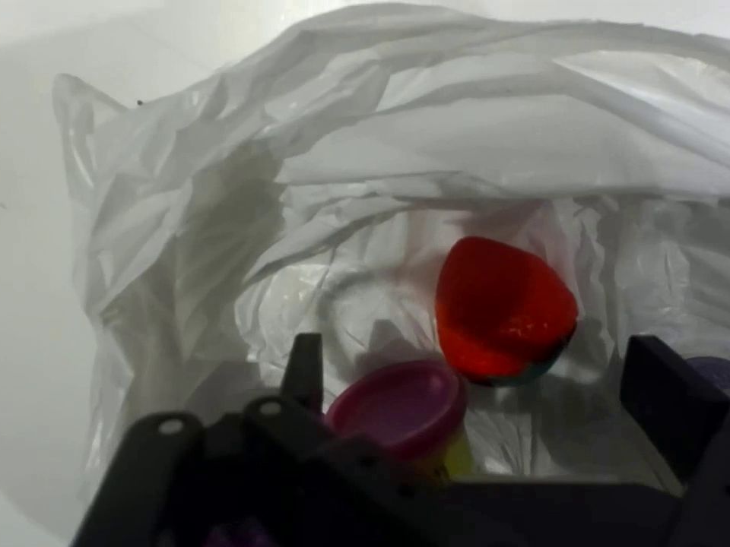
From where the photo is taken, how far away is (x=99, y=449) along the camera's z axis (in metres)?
0.159

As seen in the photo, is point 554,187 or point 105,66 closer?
point 554,187

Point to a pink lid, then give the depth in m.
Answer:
[403, 402], 0.192 m

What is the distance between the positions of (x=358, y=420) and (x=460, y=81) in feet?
0.378

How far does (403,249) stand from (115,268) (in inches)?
3.75

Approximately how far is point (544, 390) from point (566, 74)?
117 millimetres

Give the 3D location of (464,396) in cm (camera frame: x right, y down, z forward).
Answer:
(3.4, 4.2, 18.8)

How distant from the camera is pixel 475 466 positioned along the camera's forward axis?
219 millimetres

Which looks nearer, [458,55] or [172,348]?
[458,55]

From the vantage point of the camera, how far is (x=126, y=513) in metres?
0.085

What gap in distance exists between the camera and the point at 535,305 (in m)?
0.170

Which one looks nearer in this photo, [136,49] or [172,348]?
[172,348]

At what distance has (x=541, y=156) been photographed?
0.142 meters

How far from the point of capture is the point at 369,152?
0.522 ft

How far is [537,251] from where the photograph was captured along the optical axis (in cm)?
19.5

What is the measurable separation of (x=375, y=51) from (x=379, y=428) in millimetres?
116

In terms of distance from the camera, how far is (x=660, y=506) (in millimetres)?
89

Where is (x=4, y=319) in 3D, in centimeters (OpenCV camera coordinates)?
(-15.7, 2.0, 24.4)
